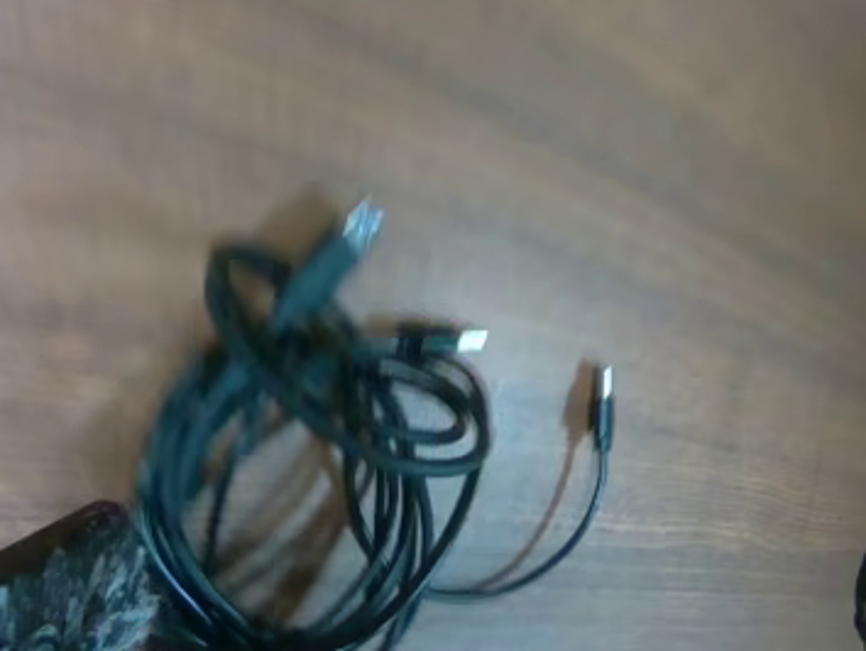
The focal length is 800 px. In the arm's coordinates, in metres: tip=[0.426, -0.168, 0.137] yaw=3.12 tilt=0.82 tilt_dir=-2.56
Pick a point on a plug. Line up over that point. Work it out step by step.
Plug: pixel (600, 405)
Spot straight below the gripper: (123, 381)
Offset right in the image ≈ 0.186 m
Offset up in the image ≈ -0.028 m
Image right, in the arm's axes = (cos(yaw), sin(yaw)) = (cos(3.12), sin(3.12)) = (-1.000, 0.022)
Image up, in the arm's axes = (-sin(yaw), cos(yaw)) = (-0.022, -1.000)
Move = offset right * image right + offset up * image up = 0.186 * (-1.000, 0.022) + (-0.028) * (-0.022, -1.000) = (-0.185, 0.032) m
Goal = tip + move = (0.426, -0.168) + (-0.185, 0.032) = (0.241, -0.136) m
Distance to move = sqrt((-0.185)^2 + 0.032^2) = 0.188 m
Already lined up (within 0.02 m)? 0.188 >= 0.02, so no
